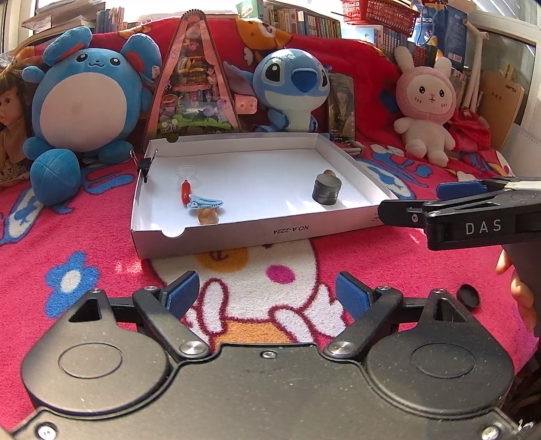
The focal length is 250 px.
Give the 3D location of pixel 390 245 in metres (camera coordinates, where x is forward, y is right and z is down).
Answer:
(0.269, 0.142, 0.037)

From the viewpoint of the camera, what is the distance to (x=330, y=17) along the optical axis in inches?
18.49

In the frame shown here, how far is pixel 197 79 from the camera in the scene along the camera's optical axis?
361 millimetres

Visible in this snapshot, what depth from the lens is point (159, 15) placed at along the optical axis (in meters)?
0.47

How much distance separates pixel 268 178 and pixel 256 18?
1.210 ft

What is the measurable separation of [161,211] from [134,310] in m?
0.19

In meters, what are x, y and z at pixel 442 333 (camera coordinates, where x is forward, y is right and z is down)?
(0.056, 0.052, 0.036)

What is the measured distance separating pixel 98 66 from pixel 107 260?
0.953 ft

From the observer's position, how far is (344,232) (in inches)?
10.92

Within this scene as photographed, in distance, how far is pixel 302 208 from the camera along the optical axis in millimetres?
303

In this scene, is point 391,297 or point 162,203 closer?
point 391,297

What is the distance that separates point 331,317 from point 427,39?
2.679ft

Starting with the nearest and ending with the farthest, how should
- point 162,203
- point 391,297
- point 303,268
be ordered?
point 391,297
point 303,268
point 162,203

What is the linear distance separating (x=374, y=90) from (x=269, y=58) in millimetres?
301

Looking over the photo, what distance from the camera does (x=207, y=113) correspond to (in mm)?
392

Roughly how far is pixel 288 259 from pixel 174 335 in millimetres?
177

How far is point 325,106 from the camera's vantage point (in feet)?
1.66

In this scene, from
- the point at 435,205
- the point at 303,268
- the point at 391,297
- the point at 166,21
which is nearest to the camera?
the point at 391,297

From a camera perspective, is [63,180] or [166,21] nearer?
[63,180]

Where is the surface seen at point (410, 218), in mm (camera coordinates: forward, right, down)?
(151, 95, 3)

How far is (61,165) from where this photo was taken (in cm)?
23.5

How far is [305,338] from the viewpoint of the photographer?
170 millimetres
